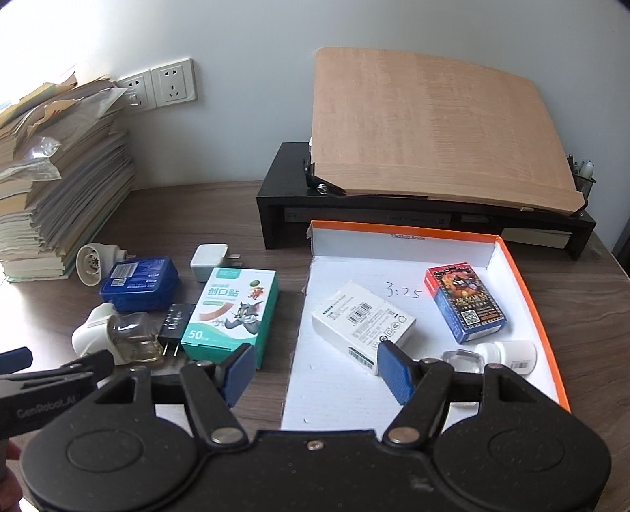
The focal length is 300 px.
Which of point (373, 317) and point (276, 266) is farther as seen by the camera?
point (276, 266)

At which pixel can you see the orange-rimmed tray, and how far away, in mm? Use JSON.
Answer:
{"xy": [532, 312], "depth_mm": 226}

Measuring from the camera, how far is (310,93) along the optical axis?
447mm

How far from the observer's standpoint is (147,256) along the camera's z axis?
382 mm

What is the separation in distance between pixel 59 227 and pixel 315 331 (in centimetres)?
39.8

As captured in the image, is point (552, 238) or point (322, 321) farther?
point (552, 238)

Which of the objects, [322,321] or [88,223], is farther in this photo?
[88,223]

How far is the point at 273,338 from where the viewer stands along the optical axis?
10.86 inches

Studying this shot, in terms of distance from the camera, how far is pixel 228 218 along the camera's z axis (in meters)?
0.443

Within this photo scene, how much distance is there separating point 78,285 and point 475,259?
53.9 cm

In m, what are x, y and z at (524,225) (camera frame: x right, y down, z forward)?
(0.295, -0.048, 0.352)

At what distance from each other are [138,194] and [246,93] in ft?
0.998

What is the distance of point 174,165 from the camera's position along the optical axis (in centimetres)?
54.1

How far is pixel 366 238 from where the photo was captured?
340mm

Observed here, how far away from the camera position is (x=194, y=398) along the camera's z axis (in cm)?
6.8

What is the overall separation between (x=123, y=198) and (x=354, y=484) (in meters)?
0.653

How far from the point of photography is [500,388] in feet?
0.238

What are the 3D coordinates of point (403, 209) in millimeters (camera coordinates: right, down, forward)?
(120, -64, 395)
